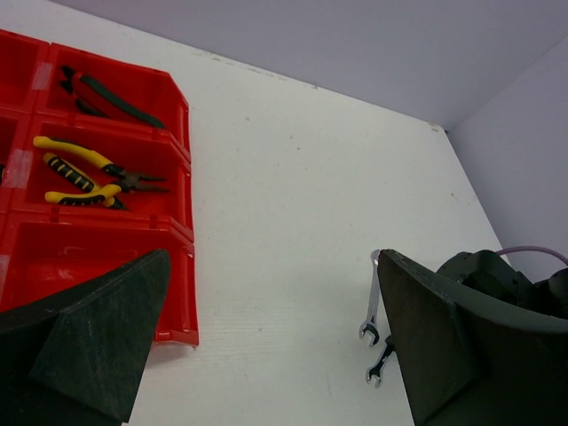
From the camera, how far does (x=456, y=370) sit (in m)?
0.081

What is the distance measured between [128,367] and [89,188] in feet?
1.059

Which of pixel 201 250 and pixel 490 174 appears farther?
pixel 490 174

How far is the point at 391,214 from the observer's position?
67.7cm

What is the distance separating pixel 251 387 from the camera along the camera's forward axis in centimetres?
39.9

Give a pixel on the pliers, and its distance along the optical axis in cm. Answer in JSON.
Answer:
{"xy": [84, 177], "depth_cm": 37.5}

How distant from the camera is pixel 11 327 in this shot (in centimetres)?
6.8

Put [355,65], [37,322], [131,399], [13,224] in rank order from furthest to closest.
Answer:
[355,65], [13,224], [131,399], [37,322]

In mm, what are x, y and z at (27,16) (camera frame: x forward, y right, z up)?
(508, -384, 298)

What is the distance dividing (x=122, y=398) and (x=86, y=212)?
271 millimetres

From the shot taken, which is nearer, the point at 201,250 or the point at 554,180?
the point at 201,250

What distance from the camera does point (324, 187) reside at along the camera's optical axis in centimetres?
62.4

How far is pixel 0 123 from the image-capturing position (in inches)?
13.49

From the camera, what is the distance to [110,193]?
1.246 feet

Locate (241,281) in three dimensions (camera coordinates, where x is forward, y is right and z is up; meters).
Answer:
(0.460, -0.059, -0.085)

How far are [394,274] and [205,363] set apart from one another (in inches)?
12.85

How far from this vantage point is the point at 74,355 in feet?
0.273
